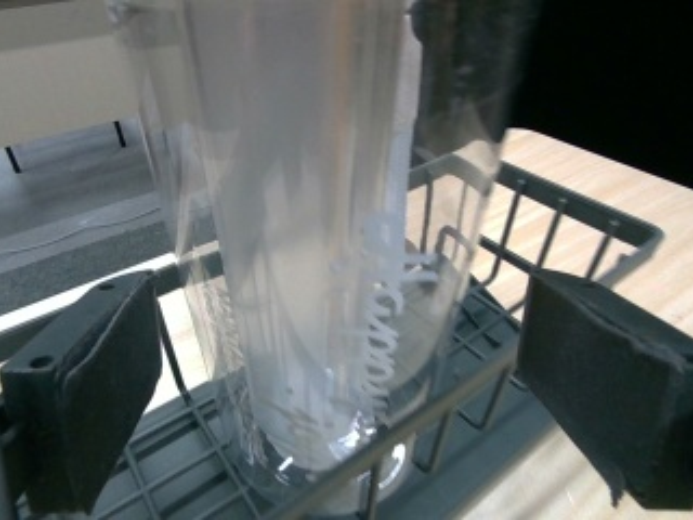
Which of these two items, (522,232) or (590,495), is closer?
(590,495)

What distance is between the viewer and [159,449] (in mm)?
189

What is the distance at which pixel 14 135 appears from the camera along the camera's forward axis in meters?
1.22

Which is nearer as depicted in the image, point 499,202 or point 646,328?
point 646,328

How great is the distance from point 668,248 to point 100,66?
138.3 cm

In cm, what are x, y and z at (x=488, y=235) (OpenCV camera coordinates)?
(11.0, -1.9, 38.0)

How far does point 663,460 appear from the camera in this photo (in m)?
0.07

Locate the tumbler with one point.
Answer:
(321, 250)

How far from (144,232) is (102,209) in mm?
235

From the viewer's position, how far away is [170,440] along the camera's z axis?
19.3 cm

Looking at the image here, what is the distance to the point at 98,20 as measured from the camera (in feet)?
3.86

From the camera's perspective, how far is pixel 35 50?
113.5cm

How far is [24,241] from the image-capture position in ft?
4.62

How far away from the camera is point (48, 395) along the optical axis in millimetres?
59

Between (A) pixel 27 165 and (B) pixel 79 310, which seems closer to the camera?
(B) pixel 79 310

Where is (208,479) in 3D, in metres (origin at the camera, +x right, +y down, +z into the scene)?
(-0.055, 0.088, 0.183)

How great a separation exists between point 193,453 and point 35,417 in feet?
0.47

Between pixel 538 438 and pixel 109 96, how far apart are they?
1.44 meters
